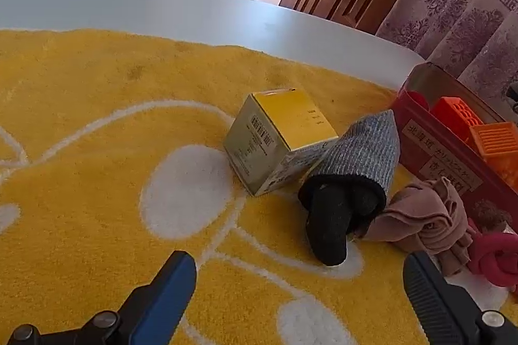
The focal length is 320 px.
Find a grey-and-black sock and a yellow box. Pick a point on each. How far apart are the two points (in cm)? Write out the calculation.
Grey-and-black sock: at (351, 178), depth ~ 18.2 cm
Yellow box: at (278, 136), depth ~ 17.3 cm
Difference in the image plane ~ 4.7 cm
Depth difference = 18.2 - 17.3 = 0.9 cm
Total distance = sqrt(difference in the image plane**2 + depth difference**2) = sqrt(4.7**2 + 0.9**2) = 4.8 cm
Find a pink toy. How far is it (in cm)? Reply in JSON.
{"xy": [505, 260], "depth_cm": 21.9}
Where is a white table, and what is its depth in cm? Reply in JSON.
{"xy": [149, 7], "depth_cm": 32.3}
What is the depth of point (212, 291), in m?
0.155
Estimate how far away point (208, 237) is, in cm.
17.4
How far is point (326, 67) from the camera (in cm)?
37.6
